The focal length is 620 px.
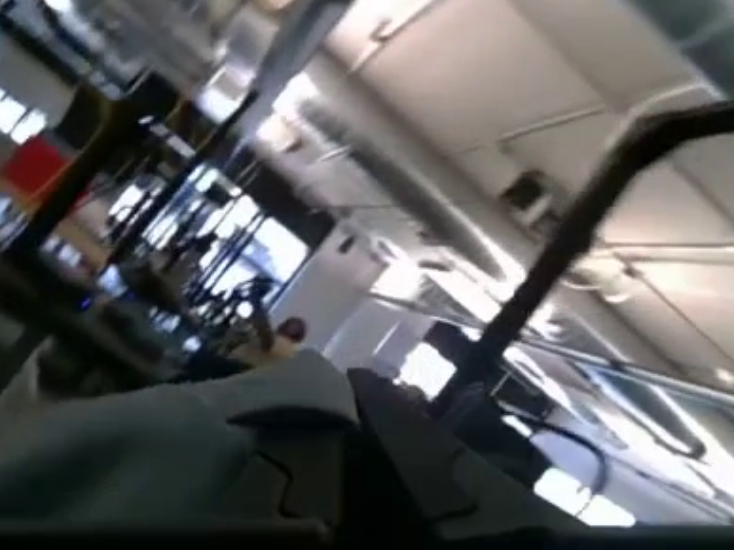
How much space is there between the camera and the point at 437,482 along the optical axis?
68 mm

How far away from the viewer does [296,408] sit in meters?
0.09

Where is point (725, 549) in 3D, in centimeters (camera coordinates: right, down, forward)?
(2.0, 1.6, 3.8)

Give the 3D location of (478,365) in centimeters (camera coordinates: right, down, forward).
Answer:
(14.2, 11.8, 82.8)

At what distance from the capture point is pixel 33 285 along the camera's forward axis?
1.09m

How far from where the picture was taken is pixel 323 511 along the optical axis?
0.201 ft

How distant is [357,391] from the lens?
97 mm

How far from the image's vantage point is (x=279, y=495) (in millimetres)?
62

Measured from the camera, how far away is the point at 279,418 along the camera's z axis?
0.269ft

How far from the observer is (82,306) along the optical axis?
44.62 inches

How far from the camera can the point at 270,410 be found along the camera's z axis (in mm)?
84
